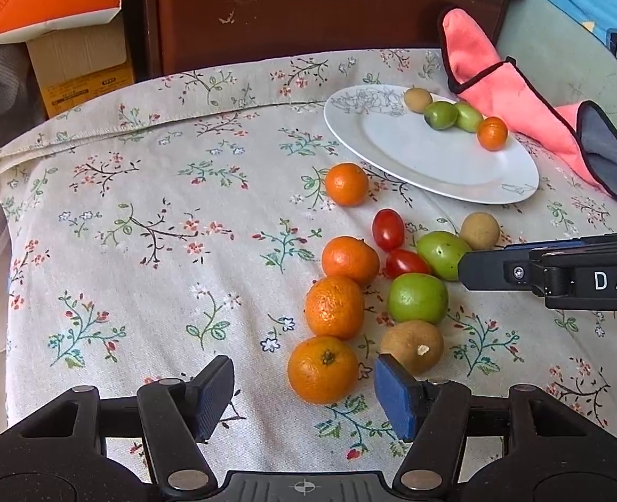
camera to the spot at pixel x=236, y=417 distance pls
Report lengths in m. -> 0.168 m
camera to the spot at pixel x=212, y=308 distance pls
Report lengths in m. -> 0.207 m
camera to the spot at pixel x=263, y=52 distance pls
Report lengths in m. -> 0.367 m
camera to the spot at pixel x=605, y=359 distance pls
Report lengths in m. -> 0.201 m
camera to the spot at pixel x=26, y=94 distance pls
Report lengths in m. -> 0.388 m
